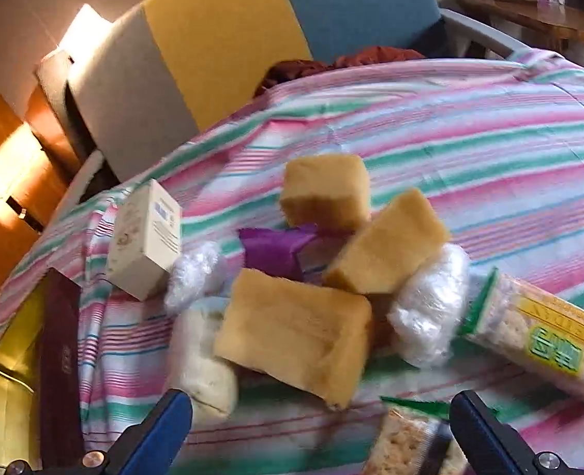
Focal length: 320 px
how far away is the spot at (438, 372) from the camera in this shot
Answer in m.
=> Looks like 0.146 m.
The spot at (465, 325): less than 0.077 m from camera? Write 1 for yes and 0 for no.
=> 0
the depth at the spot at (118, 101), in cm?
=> Estimated at 82.5 cm.
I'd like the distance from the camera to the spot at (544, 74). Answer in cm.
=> Estimated at 33.4 cm.
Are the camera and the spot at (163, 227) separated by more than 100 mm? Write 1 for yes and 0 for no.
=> 1
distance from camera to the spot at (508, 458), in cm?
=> Approximately 5.3 cm.
